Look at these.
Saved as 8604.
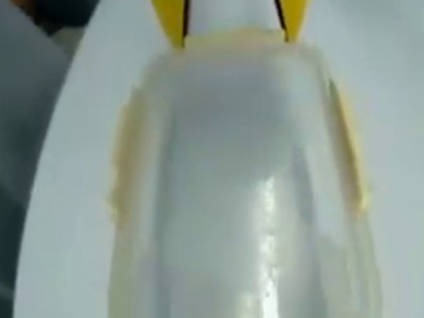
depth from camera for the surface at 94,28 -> approximately 394 millimetres
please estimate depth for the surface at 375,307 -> approximately 189 millimetres
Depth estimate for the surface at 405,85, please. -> approximately 307 millimetres
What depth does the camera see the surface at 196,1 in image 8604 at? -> approximately 406 millimetres
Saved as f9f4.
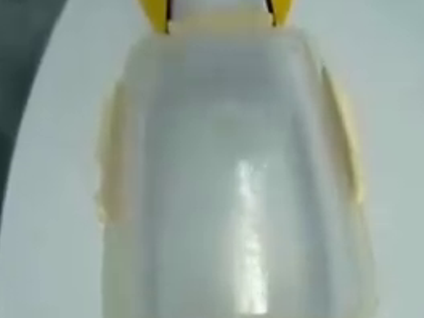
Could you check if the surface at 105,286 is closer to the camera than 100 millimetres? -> no
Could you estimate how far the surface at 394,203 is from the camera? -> approximately 208 millimetres
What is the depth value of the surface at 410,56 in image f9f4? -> approximately 277 millimetres
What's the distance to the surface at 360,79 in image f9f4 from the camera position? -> approximately 262 millimetres
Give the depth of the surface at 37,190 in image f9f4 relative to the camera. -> approximately 233 millimetres
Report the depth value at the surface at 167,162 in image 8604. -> approximately 220 millimetres
